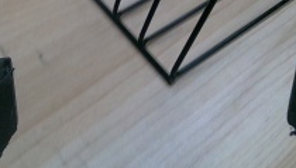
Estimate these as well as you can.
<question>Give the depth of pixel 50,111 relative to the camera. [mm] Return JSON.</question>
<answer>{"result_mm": 184}</answer>
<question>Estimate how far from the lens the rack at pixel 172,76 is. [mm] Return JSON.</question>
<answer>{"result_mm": 189}</answer>
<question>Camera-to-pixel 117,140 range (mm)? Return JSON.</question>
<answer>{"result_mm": 175}</answer>
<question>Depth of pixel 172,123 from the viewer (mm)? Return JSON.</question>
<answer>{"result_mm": 180}</answer>
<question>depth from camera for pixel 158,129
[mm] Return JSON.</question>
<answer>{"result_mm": 178}</answer>
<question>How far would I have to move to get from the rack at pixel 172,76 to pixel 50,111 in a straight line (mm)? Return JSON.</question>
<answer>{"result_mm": 77}</answer>
